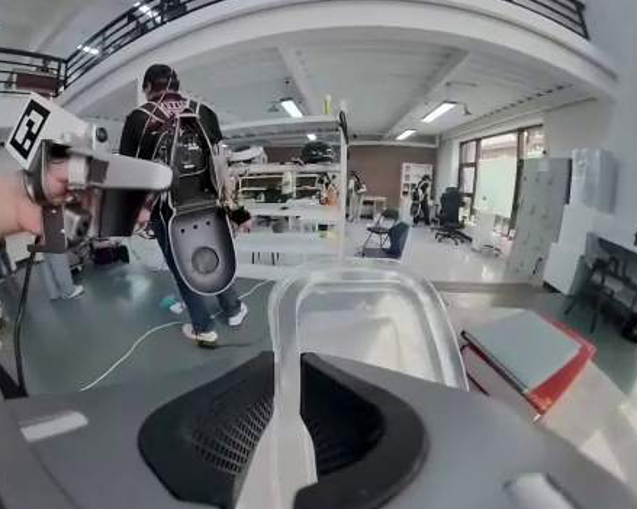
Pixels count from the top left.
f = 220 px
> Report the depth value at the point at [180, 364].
44.3 in
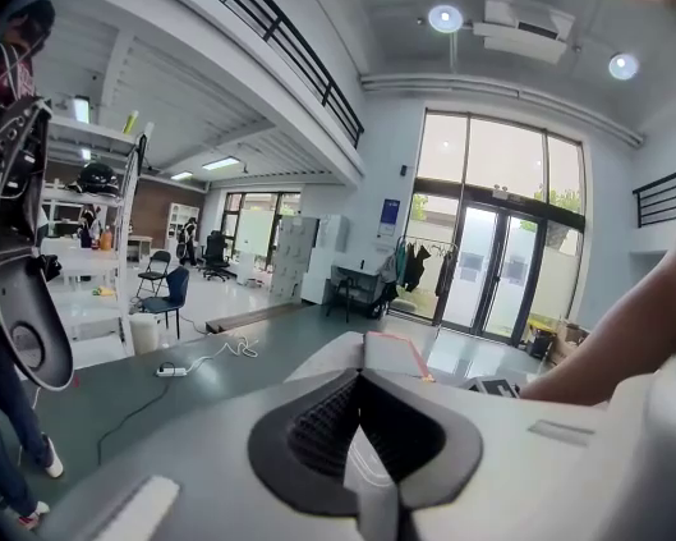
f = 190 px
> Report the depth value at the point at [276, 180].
173.6 in
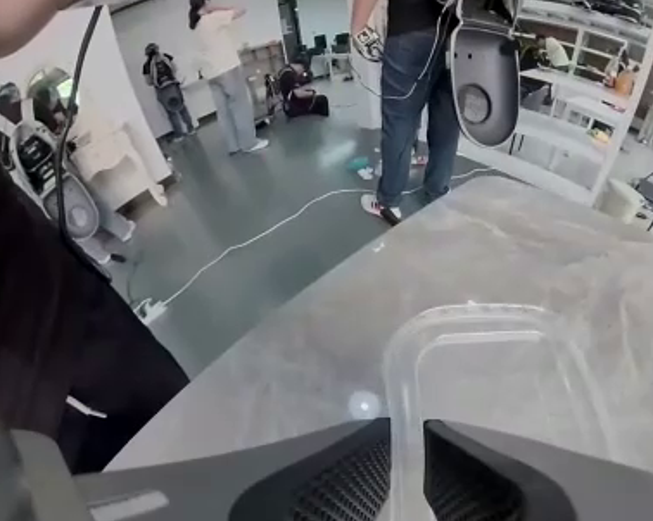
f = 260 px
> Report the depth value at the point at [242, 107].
97.9 in
